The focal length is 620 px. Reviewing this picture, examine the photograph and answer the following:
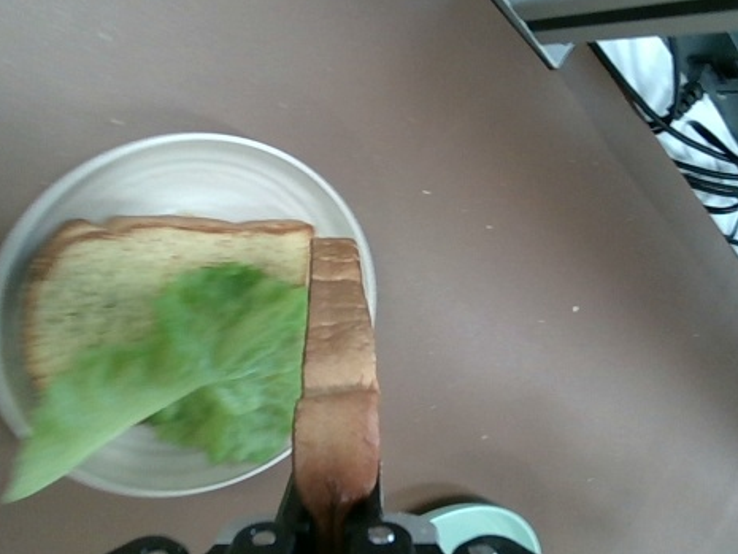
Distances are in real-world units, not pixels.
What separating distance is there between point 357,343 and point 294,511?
0.04m

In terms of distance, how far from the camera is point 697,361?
23.66 inches

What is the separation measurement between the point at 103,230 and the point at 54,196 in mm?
27

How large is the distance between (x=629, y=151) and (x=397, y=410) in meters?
0.27

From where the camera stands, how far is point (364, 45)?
35.3 centimetres

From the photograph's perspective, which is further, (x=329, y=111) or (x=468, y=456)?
(x=468, y=456)

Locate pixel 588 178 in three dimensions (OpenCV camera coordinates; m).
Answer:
(0.167, -0.075, 0.465)

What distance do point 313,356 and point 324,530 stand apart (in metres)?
0.04

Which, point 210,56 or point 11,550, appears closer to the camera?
point 210,56

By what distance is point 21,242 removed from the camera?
0.28 m

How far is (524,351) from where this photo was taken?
48.3cm

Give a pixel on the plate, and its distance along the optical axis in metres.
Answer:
(180, 175), 0.318 metres

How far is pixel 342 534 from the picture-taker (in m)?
0.12

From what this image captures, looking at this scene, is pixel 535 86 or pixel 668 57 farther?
pixel 668 57

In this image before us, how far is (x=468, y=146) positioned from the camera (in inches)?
15.99

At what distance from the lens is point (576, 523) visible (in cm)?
57.8

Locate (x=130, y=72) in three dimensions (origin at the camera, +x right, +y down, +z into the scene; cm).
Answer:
(-11.8, -10.1, 30.1)

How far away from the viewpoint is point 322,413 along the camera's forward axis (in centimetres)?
13.1
